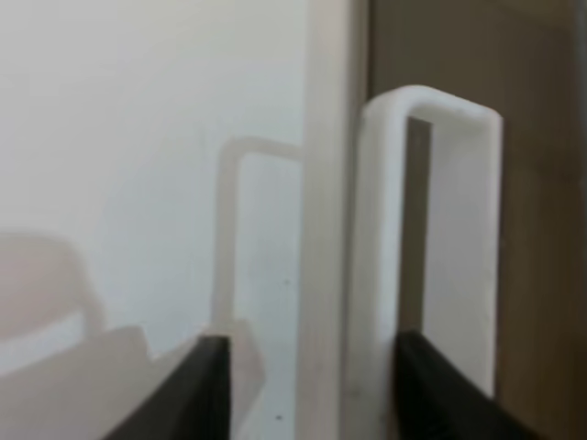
> I wonder if the point at (138, 258) is further away from the camera than the point at (147, 426).
Yep
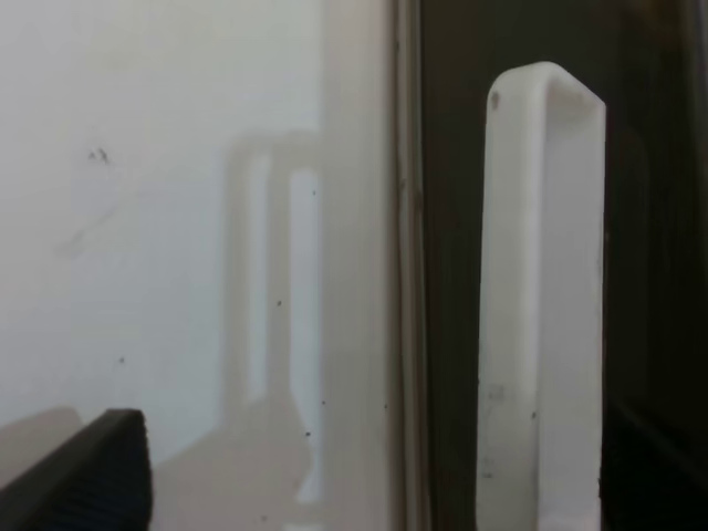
> I wonder if the point at (444, 499) is further away from the camera than the point at (258, 366).
Yep
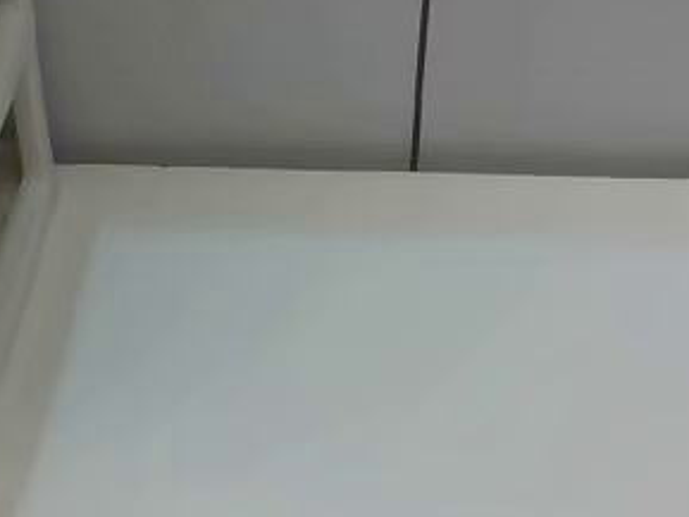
> I wonder if the point at (618, 489) is further away from the camera than the point at (129, 172).
Nope
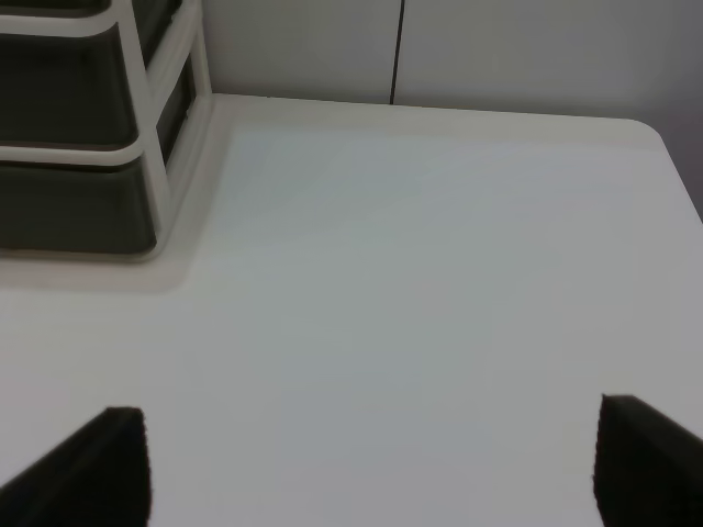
> I wonder if the point at (204, 25) is further away from the camera than the point at (594, 400).
Yep
